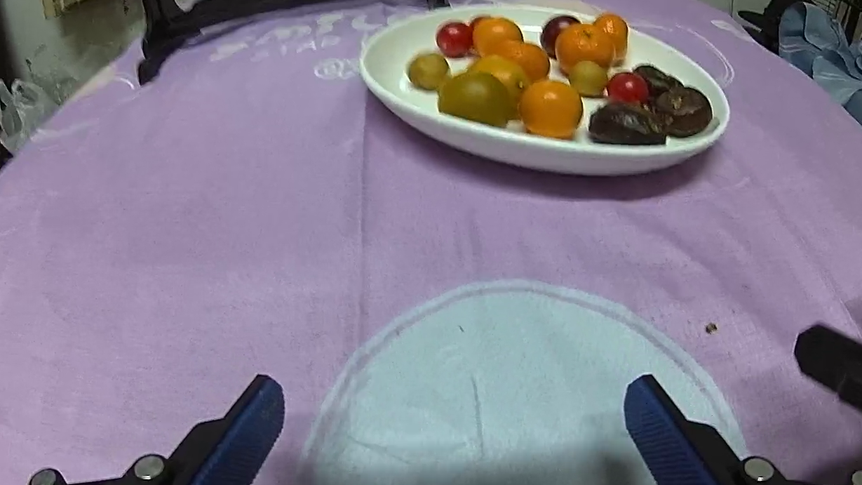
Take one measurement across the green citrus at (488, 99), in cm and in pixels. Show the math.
Real size ≈ 4.1 cm
Edges: (440, 87), (517, 106)
Apparent size = √((517 - 440)² + (106 - 87)²) = 79 px
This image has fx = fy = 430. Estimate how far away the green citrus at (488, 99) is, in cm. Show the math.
Distance = focal length · real size / apparent size = 430 · 4.1 / 79 = 22.3 cm
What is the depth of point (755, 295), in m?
0.167
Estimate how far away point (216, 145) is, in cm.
24.7
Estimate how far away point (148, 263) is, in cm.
18.0
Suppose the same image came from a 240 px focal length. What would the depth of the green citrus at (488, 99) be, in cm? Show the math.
Distance = focal length · real size / apparent size = 240 · 4.1 / 79 = 12.5 cm
